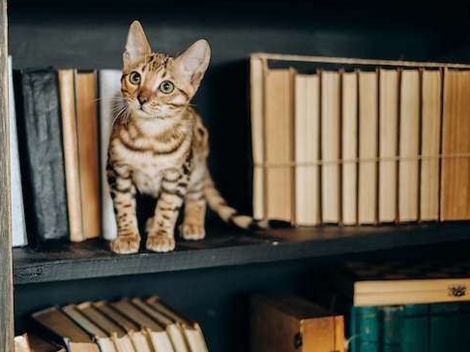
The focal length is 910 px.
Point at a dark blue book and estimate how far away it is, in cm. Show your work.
Location: (41, 153)
Edges: (35, 70), (48, 238)
Size in pixels = sqrt((48 - 35)**2 + (238 - 70)**2) = 169 px
Real size ~ 19.8 cm
Depth = focal length * real size / size in pixels = 910 * 19.8 / 169 = 106.6 cm
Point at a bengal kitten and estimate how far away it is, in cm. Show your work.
Location: (161, 148)
Edges: (135, 20), (166, 250)
Size in pixels = sqrt((166 - 135)**2 + (250 - 20)**2) = 232 px
Real size ~ 27.8 cm
Depth = focal length * real size / size in pixels = 910 * 27.8 / 232 = 109.0 cm
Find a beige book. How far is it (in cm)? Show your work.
Location: (72, 152)
Edges: (66, 69), (77, 241)
Size in pixels = sqrt((77 - 66)**2 + (241 - 69)**2) = 172 px
Real size ~ 20.4 cm
Depth = focal length * real size / size in pixels = 910 * 20.4 / 172 = 107.9 cm
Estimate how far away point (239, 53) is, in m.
1.27
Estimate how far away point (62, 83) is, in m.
1.07
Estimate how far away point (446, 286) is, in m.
1.15
